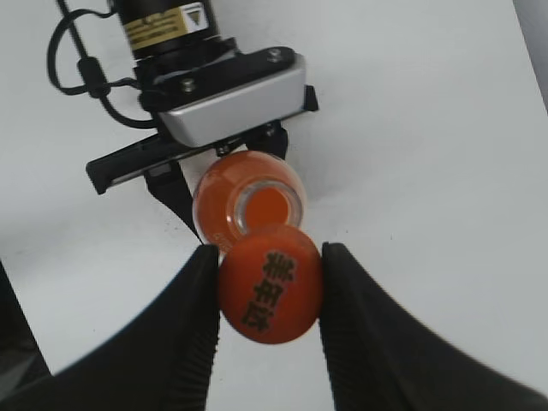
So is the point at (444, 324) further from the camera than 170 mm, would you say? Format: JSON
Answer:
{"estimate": true}
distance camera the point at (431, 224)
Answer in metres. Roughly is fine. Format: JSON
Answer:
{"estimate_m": 0.43}
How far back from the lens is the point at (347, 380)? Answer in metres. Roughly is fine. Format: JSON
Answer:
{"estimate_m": 0.09}
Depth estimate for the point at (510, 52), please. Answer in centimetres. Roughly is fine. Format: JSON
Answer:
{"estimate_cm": 45}
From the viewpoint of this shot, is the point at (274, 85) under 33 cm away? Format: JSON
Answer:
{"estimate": true}
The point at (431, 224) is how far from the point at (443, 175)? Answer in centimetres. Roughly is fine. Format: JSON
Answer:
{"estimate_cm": 5}
